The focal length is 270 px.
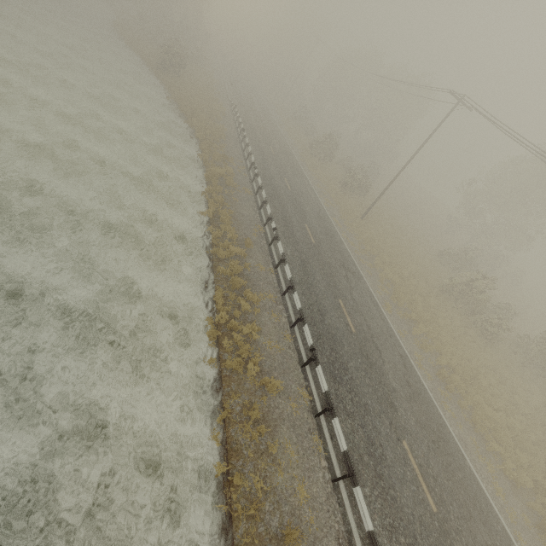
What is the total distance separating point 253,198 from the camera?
68.3 feet

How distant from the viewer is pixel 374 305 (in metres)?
17.5

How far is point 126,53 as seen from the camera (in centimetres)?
3322

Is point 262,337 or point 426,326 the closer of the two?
point 262,337

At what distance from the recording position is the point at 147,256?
1307 centimetres

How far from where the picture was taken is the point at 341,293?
655 inches

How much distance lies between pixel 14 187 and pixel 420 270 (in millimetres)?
28515

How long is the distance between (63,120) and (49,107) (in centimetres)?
171

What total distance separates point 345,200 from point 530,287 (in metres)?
31.3

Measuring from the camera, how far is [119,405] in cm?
849

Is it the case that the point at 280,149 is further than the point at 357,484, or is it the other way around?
the point at 280,149

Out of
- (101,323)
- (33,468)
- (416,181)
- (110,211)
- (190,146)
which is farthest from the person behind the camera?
(416,181)

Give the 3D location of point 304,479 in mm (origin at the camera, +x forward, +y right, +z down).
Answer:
(8828, 1035, 6662)

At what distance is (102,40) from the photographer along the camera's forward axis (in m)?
32.7

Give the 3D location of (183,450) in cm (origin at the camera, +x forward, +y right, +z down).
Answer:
(841, -275, 546)

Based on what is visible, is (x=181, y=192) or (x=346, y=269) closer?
(x=181, y=192)

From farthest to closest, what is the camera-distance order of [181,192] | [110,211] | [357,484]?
[181,192] → [110,211] → [357,484]

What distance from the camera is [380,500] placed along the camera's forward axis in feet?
30.1

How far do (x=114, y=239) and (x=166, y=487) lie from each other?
10.3m

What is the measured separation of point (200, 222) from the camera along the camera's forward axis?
16531 mm

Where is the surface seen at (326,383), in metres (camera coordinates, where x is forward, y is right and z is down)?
(10.68, 2.09, 4.32)
